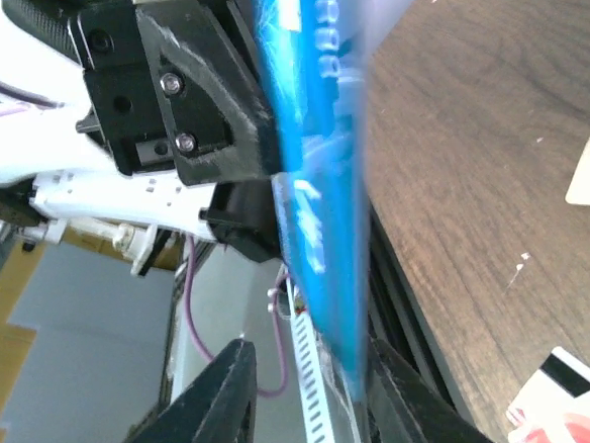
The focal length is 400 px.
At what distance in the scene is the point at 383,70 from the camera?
533 mm

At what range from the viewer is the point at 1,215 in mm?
427

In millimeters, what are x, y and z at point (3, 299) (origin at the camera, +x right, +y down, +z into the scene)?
(-2350, 631, 3184)

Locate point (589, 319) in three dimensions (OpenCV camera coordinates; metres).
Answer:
(0.170, 0.056, 0.222)

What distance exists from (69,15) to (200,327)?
0.630 m

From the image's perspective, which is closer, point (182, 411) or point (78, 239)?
point (182, 411)

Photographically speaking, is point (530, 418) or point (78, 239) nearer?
point (530, 418)

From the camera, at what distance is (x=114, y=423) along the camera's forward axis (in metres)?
2.908

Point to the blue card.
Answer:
(318, 169)

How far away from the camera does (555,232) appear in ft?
0.844

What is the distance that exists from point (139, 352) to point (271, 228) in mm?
3357

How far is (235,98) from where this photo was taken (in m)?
0.095

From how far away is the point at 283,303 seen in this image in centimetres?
51.3

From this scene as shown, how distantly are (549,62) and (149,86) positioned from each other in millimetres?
314

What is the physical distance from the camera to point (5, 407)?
2.737 m

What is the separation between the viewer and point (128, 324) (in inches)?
134.98

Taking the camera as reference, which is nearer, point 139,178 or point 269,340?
point 139,178

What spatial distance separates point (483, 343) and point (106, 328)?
360.5cm
